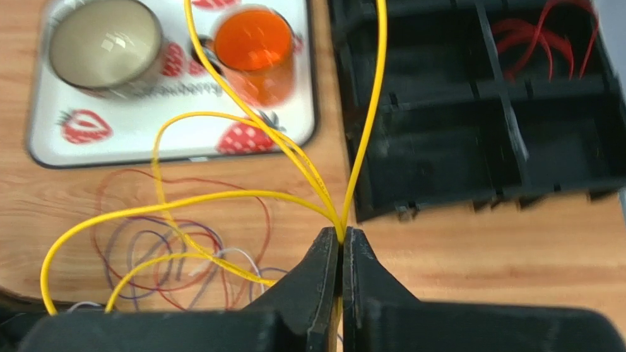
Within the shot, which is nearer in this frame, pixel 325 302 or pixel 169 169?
pixel 325 302

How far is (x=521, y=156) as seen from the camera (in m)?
0.406

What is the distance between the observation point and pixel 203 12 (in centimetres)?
57.7

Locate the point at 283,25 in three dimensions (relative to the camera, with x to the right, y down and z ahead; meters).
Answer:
(-0.032, -0.169, 0.466)

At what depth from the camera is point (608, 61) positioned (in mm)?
484

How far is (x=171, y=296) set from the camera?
0.462 metres

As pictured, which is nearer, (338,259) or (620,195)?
(338,259)

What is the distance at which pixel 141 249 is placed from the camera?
0.481m

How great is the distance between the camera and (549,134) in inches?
19.81

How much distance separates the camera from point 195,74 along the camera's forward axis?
1.798 feet

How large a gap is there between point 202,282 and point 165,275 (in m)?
0.044

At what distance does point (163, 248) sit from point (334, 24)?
34.5cm

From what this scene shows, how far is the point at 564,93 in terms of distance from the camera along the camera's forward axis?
0.438 metres

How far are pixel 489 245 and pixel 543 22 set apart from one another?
0.290 meters

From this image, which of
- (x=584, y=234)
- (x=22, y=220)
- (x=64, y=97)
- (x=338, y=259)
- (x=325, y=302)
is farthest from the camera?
(x=64, y=97)

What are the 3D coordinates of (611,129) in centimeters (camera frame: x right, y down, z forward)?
(36.3, -5.7, 47.0)

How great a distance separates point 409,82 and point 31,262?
503mm

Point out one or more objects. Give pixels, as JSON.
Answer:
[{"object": "yellow cable", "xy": [382, 60]}]
